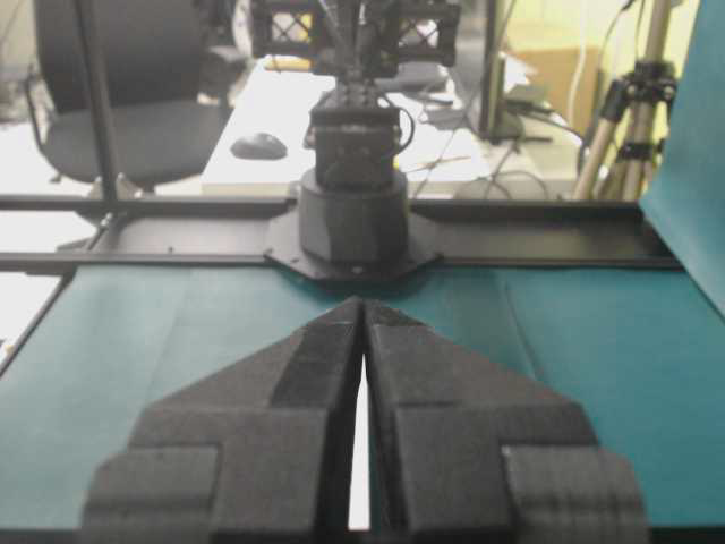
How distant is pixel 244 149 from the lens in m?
1.096

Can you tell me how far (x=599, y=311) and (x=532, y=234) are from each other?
16.7cm

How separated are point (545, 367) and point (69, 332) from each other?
1.261ft

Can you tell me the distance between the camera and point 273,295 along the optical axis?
0.660 metres

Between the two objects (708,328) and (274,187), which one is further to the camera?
(274,187)

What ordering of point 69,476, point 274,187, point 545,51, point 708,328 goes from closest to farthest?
point 69,476, point 708,328, point 274,187, point 545,51

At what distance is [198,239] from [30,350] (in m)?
0.238

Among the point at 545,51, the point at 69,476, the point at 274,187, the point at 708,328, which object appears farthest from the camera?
the point at 545,51

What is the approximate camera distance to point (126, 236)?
78.4 centimetres

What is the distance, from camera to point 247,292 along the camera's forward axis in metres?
0.663

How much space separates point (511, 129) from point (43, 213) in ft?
2.606

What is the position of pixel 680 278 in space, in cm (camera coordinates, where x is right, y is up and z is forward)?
(30.8, 0.4, 70.2)

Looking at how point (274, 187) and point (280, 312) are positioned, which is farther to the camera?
point (274, 187)

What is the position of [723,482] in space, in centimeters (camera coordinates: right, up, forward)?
(23.1, -12.6, 46.6)

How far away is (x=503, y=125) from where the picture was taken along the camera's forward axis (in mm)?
1322

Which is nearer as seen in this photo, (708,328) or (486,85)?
(708,328)

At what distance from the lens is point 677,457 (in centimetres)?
48.6

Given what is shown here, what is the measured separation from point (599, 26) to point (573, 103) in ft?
0.923

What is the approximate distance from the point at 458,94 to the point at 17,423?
3.725 ft

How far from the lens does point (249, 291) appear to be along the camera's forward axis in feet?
2.174

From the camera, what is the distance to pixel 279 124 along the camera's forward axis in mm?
1224

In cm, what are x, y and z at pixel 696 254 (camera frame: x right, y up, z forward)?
(31.8, 2.6, 69.2)

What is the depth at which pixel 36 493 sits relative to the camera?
0.453 m
